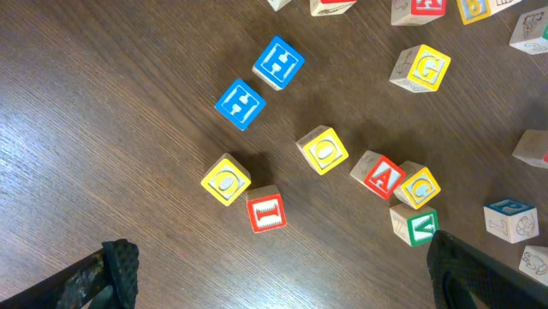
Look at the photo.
(1) Which side should the block @ [225, 181] be moved toward, right or left in this photo, to come in line with the gripper?
A. left
B. right
Solution: B
(2) Looking at this image, if the gripper moves 0.25 m forward, will the fingertips travel beyond the red-lettered cube @ [265, 204]?
A. Yes
B. No
Solution: A
